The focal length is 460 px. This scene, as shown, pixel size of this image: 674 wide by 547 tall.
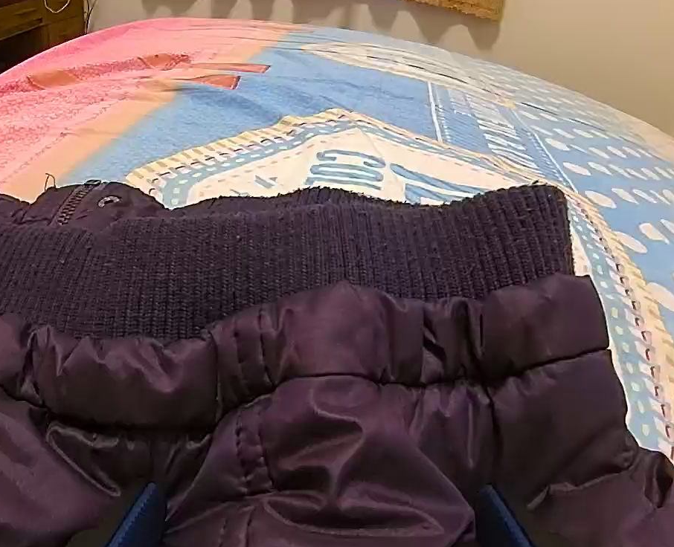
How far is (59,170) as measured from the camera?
10.04 inches

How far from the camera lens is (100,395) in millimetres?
102

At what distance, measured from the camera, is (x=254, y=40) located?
72.0 centimetres

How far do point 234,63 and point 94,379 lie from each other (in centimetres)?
53.9

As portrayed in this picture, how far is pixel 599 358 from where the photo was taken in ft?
0.34

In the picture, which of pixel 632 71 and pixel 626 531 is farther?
pixel 632 71

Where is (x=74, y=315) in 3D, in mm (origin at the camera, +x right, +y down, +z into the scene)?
(-73, 9, 115)

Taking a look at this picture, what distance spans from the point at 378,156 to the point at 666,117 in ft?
6.54

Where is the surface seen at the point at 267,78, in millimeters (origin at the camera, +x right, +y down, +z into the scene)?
(-74, -222, 484)

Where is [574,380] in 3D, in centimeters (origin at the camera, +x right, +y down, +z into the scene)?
(5.9, 2.4, 10.2)

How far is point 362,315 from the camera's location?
0.364ft

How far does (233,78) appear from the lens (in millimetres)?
467

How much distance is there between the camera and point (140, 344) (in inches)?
4.39

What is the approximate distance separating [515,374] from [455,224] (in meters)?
0.04

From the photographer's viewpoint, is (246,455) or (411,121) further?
(411,121)

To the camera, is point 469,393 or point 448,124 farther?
point 448,124

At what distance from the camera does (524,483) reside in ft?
0.33

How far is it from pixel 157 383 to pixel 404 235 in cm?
7.7

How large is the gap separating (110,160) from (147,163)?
0.095 ft

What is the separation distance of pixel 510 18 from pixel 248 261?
186.4 centimetres

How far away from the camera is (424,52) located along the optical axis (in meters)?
0.87

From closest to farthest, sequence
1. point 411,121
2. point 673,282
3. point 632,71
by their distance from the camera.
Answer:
point 673,282 → point 411,121 → point 632,71

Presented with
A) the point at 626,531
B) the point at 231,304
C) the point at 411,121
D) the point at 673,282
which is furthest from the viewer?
the point at 411,121
